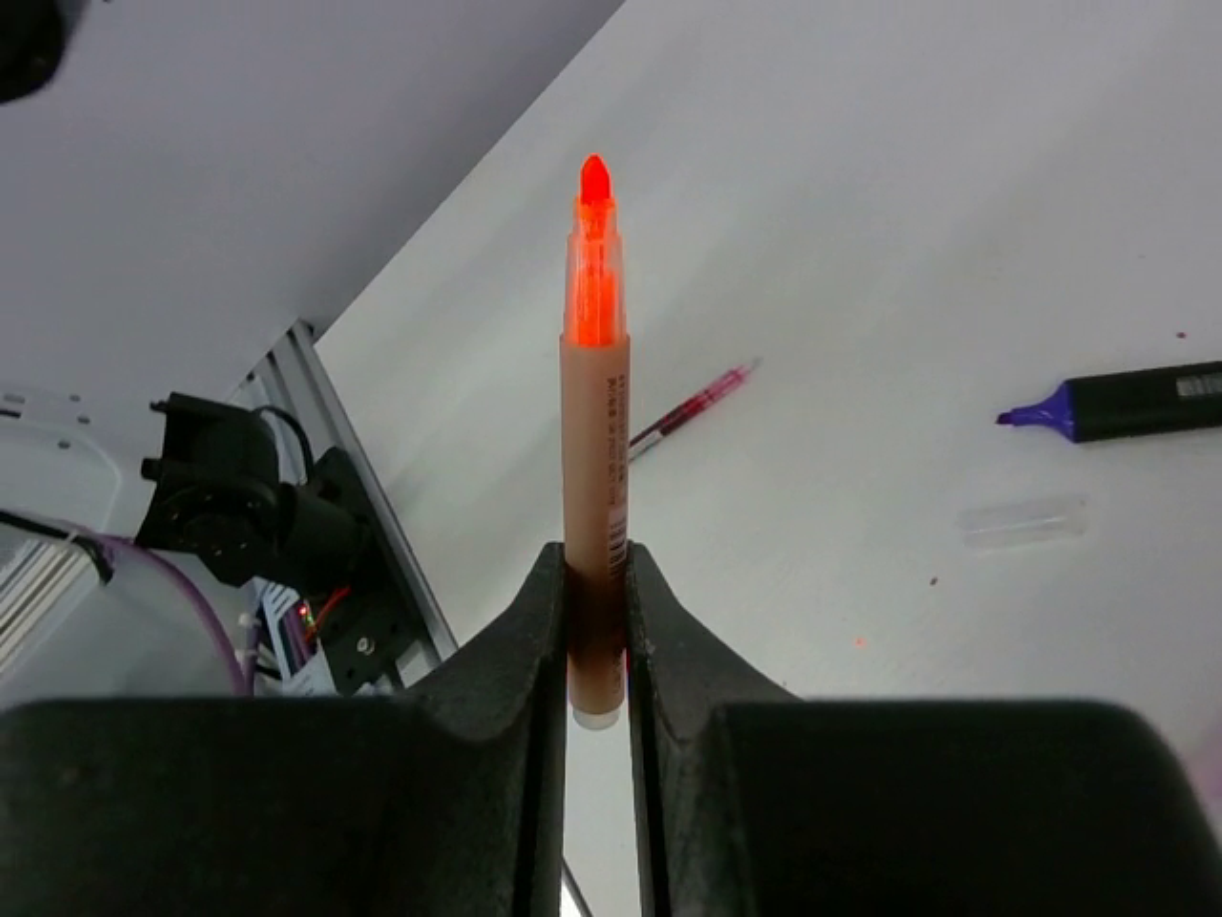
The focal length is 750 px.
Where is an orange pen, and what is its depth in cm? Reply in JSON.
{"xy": [594, 383], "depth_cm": 11.3}
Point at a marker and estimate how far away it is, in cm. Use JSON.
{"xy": [1127, 402], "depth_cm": 28.0}
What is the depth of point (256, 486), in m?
0.417
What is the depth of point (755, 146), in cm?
47.7
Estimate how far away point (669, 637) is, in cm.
9.8
